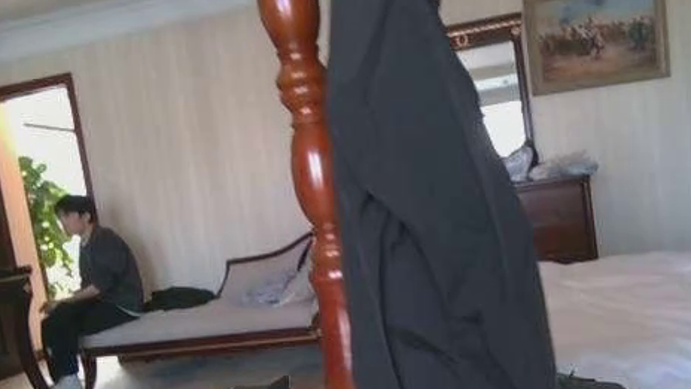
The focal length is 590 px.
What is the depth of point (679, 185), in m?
3.594
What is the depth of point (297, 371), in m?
3.352
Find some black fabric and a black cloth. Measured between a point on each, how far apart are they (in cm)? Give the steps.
Black fabric: pixel (107, 260), depth ~ 352.2 cm
Black cloth: pixel (73, 319), depth ~ 343.1 cm
Offset across the image ~ 38.4 cm
Depth offset = 352.2 - 343.1 = 9.1 cm
Total distance = sqrt(offset across the image**2 + depth offset**2) = sqrt(38.4**2 + 9.1**2) = 39.5 cm
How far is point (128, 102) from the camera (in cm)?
412.8
